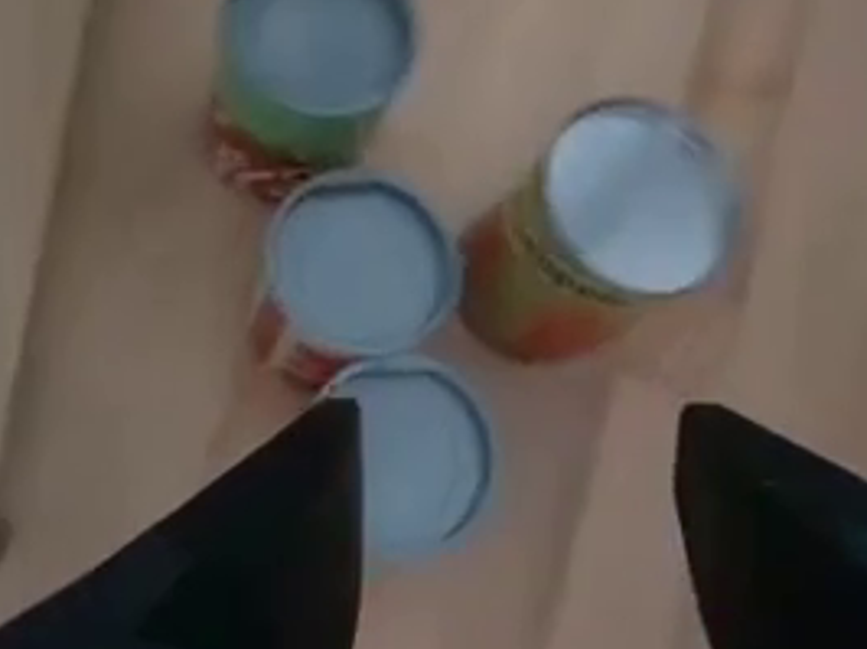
[request] Width of the clustered silver-topped cans greater than 9.6 cm? Reply YES or NO.
[reply] NO
